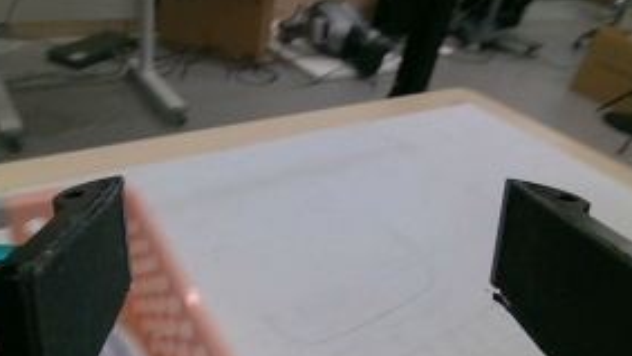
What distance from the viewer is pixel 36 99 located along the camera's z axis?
5.874ft

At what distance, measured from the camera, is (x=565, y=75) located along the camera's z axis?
3.25 m

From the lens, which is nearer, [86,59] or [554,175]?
[554,175]

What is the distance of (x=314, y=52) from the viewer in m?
2.70

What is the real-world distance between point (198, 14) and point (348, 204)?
7.071ft

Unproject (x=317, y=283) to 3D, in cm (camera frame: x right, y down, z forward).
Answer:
(0.0, 7.5, 35.0)

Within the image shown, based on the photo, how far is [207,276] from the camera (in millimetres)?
332

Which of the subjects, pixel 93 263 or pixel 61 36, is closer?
pixel 93 263

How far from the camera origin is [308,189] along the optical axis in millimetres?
449

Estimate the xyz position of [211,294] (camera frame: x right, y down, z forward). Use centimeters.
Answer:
(-7.0, 7.8, 31.9)

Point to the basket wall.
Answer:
(182, 316)

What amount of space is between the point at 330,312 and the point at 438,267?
10.8 cm

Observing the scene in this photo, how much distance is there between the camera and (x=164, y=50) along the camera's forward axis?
7.945 feet

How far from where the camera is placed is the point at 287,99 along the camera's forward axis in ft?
7.19

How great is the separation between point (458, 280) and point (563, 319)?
313mm

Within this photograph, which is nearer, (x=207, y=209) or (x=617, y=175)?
(x=207, y=209)

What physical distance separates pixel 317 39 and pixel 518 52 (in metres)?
1.62

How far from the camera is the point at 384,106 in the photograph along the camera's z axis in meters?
0.70
